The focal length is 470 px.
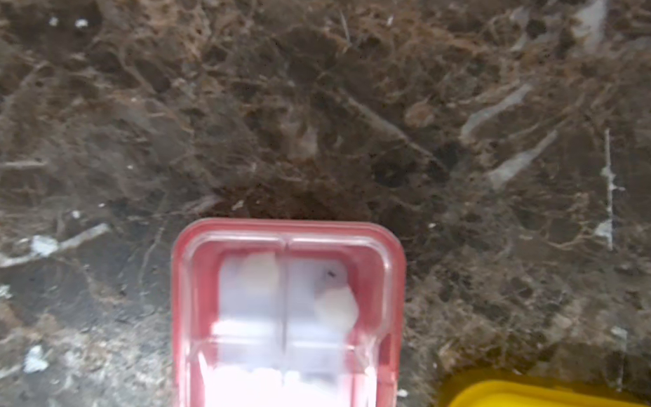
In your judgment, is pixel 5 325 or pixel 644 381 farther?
pixel 644 381

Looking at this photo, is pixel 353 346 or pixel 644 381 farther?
pixel 644 381

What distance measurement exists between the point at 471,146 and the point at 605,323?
0.07 metres

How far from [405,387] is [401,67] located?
0.321ft

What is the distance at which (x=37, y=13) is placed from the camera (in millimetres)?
139

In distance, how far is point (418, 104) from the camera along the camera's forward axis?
0.16 meters

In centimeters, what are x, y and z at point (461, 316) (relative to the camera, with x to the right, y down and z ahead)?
(4.2, 3.5, 16.6)

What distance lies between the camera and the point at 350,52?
0.15 m

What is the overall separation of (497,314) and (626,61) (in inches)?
3.12

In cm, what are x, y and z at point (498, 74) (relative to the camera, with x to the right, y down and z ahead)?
(5.0, -3.5, 16.0)

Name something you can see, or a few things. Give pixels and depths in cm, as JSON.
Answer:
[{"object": "red pillbox", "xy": [287, 401], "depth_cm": 14.6}]

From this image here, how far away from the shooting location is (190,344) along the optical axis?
13.9 centimetres

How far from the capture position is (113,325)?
0.15 m

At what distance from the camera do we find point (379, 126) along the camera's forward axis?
157mm

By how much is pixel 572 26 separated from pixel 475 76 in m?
0.03

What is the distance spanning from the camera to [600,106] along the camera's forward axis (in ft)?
0.54

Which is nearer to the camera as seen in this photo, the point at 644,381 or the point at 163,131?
the point at 163,131

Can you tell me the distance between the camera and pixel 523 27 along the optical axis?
0.524ft
